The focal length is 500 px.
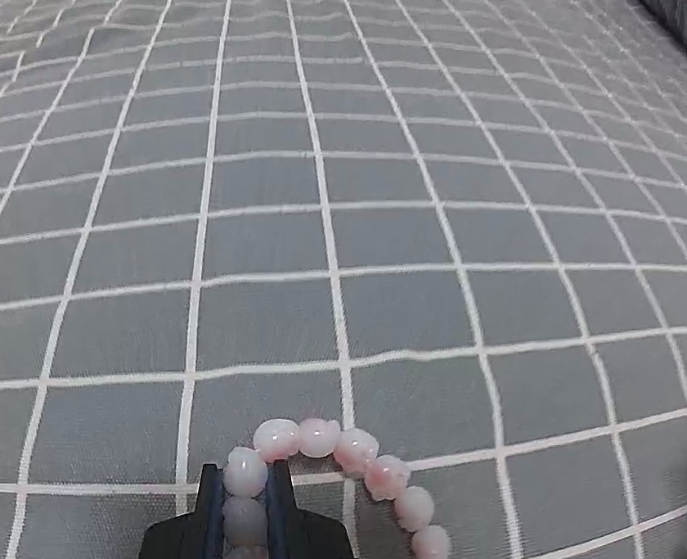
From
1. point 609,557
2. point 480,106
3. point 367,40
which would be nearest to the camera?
point 609,557

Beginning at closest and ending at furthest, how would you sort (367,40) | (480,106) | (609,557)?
(609,557) → (480,106) → (367,40)

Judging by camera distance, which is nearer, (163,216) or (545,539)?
(545,539)

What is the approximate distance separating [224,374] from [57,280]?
78 mm

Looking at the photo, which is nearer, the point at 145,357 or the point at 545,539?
the point at 545,539

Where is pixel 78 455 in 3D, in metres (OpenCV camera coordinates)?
(-0.077, 0.051, 0.126)

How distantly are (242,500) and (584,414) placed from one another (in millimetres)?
121

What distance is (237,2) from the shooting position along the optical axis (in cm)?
35.9

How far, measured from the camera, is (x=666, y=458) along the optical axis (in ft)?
0.49

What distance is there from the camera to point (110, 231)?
7.32 inches

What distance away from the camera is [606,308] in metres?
0.19

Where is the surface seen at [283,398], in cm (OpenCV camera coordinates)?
(-1.8, 3.6, 14.8)

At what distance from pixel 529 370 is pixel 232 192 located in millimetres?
136

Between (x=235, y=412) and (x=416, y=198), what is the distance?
12.4 cm

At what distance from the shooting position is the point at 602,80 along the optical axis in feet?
1.18

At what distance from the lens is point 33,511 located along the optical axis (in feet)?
0.37

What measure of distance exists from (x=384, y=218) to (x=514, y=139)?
11.6cm

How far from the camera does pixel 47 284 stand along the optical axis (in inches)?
6.52

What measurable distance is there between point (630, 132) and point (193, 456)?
1.140 ft

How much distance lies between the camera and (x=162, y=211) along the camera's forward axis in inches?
7.70

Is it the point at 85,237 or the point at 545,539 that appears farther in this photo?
the point at 85,237

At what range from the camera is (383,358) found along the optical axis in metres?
0.16

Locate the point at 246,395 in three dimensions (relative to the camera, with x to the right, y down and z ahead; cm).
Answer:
(-2.9, 3.5, 14.7)
